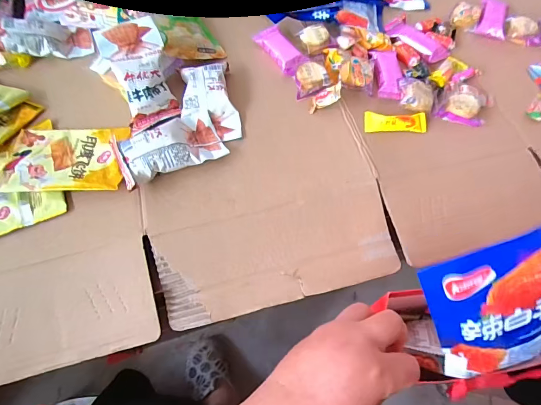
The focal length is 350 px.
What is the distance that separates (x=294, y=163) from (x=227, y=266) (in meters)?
0.151

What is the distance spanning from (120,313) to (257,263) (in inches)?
6.26

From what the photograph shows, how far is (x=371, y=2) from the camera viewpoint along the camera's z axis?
1.904 ft

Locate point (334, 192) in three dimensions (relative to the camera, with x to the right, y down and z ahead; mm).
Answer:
(77, -12, 417)

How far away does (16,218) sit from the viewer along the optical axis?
1.343 feet

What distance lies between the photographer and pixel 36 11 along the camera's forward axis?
0.541 m

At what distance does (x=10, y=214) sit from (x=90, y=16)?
316mm

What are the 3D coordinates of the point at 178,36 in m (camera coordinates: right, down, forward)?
(-0.131, -0.236, 0.492)

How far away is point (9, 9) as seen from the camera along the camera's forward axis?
1.805 ft

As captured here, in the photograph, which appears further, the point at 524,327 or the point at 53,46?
the point at 53,46

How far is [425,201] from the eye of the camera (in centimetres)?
42.5

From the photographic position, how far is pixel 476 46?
1.771 feet

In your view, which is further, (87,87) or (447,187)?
(87,87)

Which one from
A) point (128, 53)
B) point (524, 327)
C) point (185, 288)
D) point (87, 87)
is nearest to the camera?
point (524, 327)

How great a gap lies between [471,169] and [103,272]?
46.4 centimetres

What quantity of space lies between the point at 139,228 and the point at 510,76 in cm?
55.9

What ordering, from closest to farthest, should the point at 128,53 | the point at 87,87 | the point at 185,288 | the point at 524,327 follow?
the point at 524,327 < the point at 185,288 < the point at 128,53 < the point at 87,87

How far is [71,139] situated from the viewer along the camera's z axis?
455mm

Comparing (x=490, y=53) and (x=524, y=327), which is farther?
(x=490, y=53)

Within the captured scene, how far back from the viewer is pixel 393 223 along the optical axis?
1.360ft

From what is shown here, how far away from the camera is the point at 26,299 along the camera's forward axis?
1.256 ft

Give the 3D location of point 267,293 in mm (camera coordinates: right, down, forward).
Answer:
(-3, 104, 395)

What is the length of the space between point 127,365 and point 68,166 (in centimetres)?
54.0
